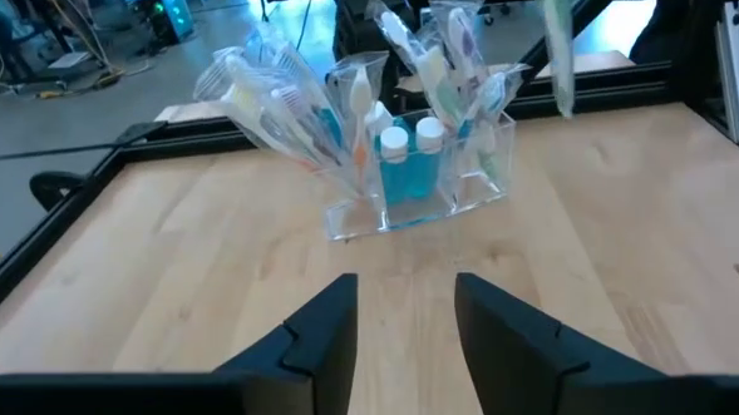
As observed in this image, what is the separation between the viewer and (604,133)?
45.1cm

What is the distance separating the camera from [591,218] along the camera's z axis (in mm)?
353

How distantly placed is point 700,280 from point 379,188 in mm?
250

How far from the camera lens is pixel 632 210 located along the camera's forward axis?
1.160 ft

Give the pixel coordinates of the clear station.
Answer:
(420, 174)

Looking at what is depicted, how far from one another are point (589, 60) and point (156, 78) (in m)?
3.802

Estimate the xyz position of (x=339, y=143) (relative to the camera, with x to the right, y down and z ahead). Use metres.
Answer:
(-0.022, -0.047, 0.301)

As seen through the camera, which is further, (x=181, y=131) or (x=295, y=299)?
(x=181, y=131)

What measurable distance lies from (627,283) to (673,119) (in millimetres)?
264

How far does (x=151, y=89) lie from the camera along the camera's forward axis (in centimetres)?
333.9

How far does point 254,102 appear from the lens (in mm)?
264

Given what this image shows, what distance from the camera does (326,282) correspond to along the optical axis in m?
0.341

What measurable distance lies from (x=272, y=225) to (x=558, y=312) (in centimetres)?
26.9

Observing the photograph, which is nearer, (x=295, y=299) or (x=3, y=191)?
(x=295, y=299)

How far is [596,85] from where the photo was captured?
0.510 m

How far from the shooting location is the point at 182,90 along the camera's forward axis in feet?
10.530

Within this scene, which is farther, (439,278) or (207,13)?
(207,13)

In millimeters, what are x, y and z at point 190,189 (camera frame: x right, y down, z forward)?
(-215, -21, 484)
